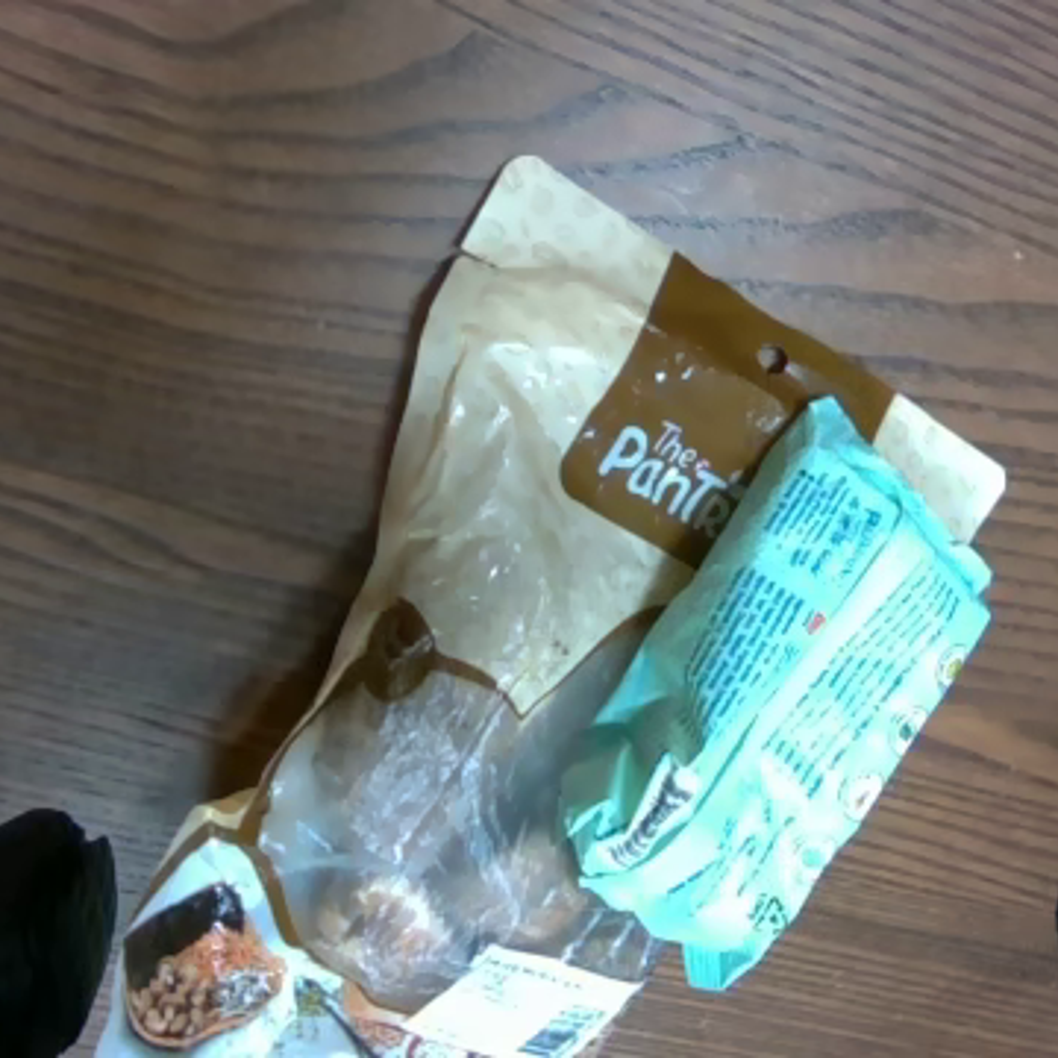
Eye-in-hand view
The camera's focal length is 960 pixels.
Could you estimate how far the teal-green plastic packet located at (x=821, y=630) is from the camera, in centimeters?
21.5 cm
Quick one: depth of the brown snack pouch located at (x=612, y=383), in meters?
0.214 m
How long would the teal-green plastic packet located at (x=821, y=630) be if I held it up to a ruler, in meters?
0.117 m
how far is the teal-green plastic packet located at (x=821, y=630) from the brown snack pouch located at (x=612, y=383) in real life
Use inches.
2.9 in
